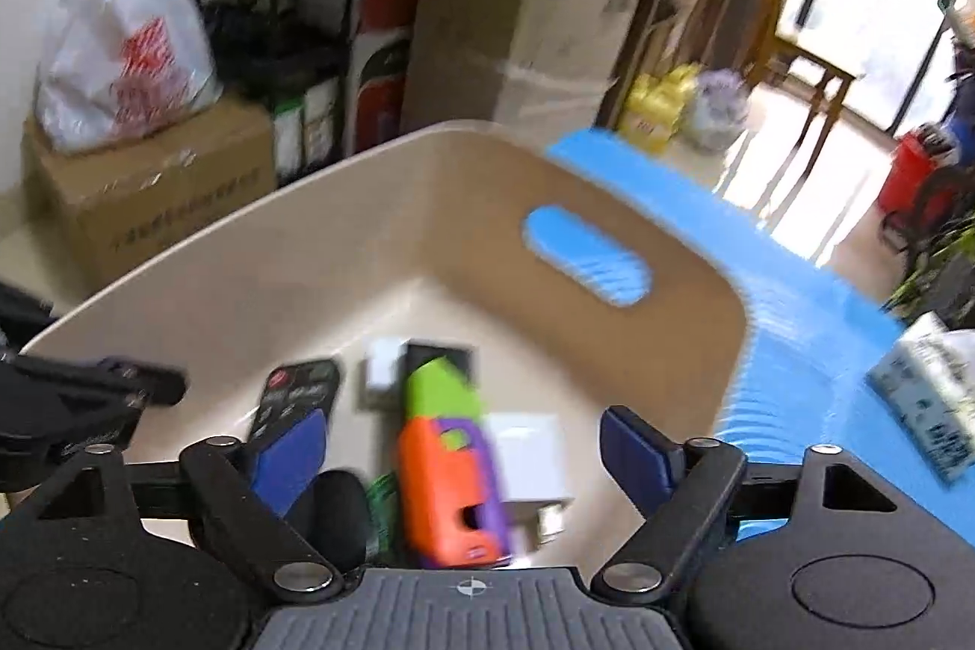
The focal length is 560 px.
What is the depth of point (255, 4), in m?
0.928
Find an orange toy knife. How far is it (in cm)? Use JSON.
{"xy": [448, 498], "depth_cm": 21.5}
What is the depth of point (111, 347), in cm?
19.0
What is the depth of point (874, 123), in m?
2.312
